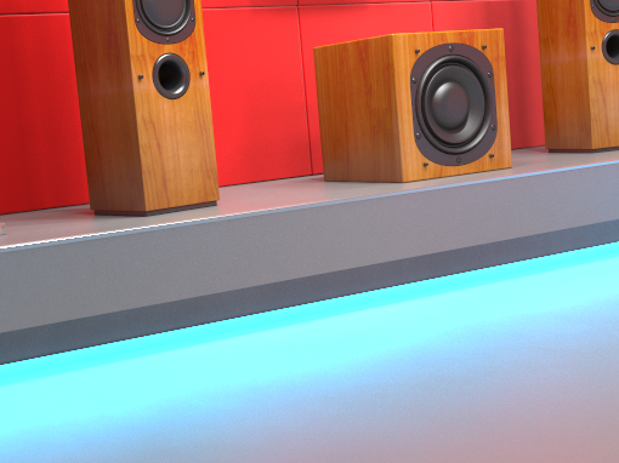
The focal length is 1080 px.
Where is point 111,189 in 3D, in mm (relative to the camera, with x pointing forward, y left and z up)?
(2396, 444, 94)

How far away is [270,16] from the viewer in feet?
10.2

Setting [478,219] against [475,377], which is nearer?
[475,377]

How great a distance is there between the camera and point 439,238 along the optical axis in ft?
8.07

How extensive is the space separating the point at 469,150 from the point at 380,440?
140 cm

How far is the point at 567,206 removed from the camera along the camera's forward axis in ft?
8.78

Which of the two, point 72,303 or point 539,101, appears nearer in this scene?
point 72,303

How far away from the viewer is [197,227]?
2.13 m

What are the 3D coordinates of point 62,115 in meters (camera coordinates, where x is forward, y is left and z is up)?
(2.78, 0.64, 0.30)

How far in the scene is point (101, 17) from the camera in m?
2.33

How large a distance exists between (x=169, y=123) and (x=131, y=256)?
0.41m

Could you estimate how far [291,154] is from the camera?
3.16 meters

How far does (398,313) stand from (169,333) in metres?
0.49

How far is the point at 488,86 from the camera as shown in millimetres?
2740

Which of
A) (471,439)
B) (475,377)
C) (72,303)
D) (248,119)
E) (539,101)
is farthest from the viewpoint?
(539,101)

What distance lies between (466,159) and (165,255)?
3.13 ft

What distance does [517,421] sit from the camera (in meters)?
1.49

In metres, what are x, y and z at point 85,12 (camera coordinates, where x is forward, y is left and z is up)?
(2.37, 0.50, 0.49)

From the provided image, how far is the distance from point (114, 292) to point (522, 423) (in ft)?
2.88

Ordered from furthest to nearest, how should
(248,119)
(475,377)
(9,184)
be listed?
(248,119), (9,184), (475,377)

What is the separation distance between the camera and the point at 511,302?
232 cm

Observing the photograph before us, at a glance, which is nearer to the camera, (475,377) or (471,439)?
(471,439)

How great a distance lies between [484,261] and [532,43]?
1.15 meters
